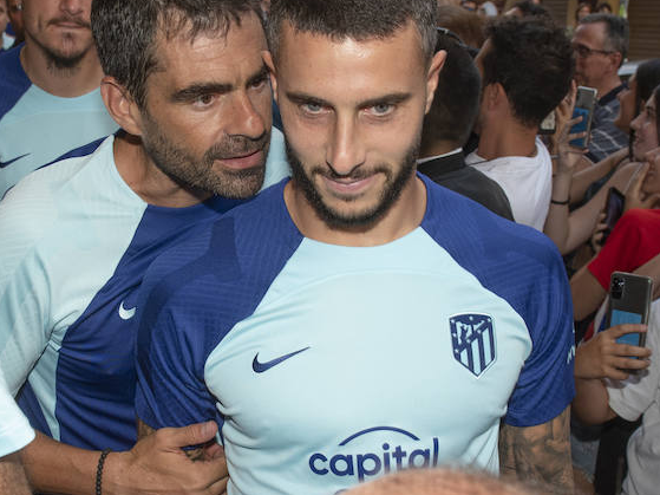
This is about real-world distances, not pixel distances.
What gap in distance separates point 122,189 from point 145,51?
0.38 m

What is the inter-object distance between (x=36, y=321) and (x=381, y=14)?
1.17 metres

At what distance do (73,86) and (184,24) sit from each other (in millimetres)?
1931

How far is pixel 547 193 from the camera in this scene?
456 cm

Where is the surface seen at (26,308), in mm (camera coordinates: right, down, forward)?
(-791, 160, 2537)

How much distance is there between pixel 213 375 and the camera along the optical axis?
204 cm

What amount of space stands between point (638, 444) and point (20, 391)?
80.6 inches

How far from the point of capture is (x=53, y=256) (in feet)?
8.44

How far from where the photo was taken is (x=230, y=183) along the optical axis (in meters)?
2.65

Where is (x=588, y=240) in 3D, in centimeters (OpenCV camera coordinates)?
(147, -3, 587)

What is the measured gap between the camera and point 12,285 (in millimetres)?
2532

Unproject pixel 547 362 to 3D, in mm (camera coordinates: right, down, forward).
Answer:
(474, 255, 2232)

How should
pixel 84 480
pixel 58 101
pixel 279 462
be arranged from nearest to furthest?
pixel 279 462
pixel 84 480
pixel 58 101

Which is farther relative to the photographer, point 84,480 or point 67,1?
point 67,1

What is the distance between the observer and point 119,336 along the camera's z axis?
2587 millimetres

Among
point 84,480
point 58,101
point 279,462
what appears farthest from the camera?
point 58,101

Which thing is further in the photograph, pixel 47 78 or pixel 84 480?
pixel 47 78

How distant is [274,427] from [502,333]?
519 millimetres

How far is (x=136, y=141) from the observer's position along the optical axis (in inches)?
112

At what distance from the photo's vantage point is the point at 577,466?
4095mm

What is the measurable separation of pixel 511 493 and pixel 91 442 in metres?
2.11

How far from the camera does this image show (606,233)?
585cm

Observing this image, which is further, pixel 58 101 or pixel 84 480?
pixel 58 101
